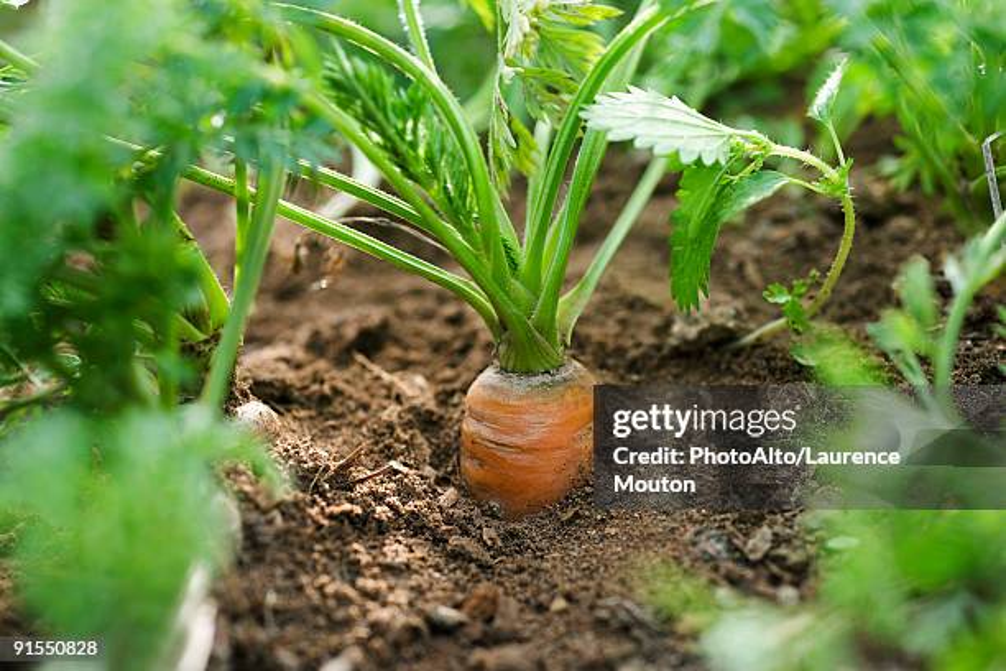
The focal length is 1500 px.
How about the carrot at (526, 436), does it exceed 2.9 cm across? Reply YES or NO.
YES

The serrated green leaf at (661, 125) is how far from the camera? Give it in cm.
38

